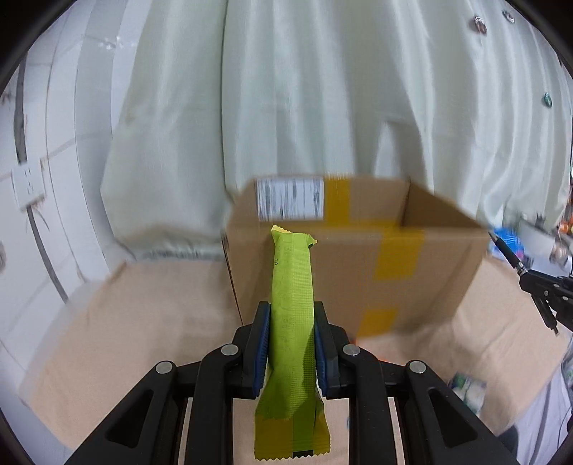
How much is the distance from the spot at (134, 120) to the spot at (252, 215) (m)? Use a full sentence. As the crow flies, the spot at (134, 120) to the spot at (252, 215) is 0.271 m.
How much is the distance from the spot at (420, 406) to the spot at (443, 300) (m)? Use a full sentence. As the crow flies, the spot at (420, 406) to the spot at (443, 300) is 0.271 m.
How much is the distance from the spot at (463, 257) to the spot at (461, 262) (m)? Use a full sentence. As the crow flies, the spot at (463, 257) to the spot at (461, 262) is 0.009 m.
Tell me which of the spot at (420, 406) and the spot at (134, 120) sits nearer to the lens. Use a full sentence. Of the spot at (420, 406) and the spot at (134, 120), the camera is closer to the spot at (420, 406).
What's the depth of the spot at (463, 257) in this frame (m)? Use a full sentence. Seen from the camera, the spot at (463, 257) lies at a depth of 0.210 m.
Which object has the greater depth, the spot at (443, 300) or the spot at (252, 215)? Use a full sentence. Comparing how far the spot at (443, 300) and the spot at (252, 215) are from the camera, the farther is the spot at (252, 215).
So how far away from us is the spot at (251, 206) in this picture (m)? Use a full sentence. In camera coordinates, the spot at (251, 206) has a depth of 0.374 m.
